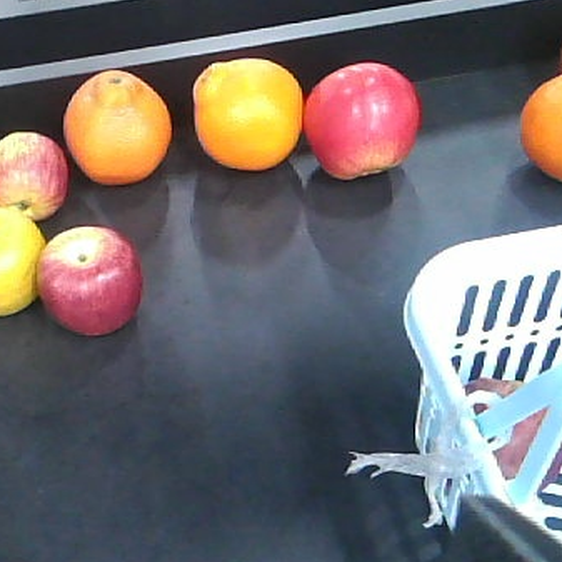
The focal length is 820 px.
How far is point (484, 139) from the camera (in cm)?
74.4
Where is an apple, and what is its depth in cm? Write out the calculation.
Position in the image: (364, 109)
Edge pixels: (308, 137), (419, 100)
Apparent size = √((419 − 308)² + (137 − 100)²) = 117 px
Actual size ≈ 9.1 cm
Depth = focal length × actual size / apparent size = 820 × 9.1 / 117 = 63.8 cm
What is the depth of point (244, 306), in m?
0.640
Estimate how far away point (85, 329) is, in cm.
60.8
